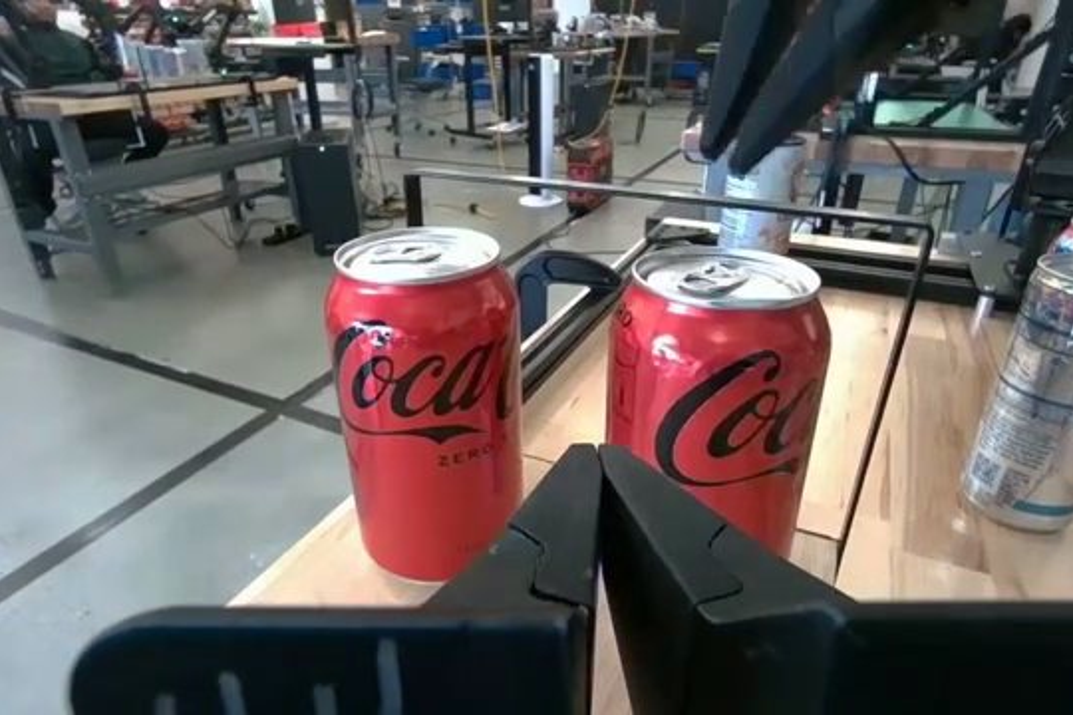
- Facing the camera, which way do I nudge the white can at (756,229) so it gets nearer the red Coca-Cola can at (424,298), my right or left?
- Right
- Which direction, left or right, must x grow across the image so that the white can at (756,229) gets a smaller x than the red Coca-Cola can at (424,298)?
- Left
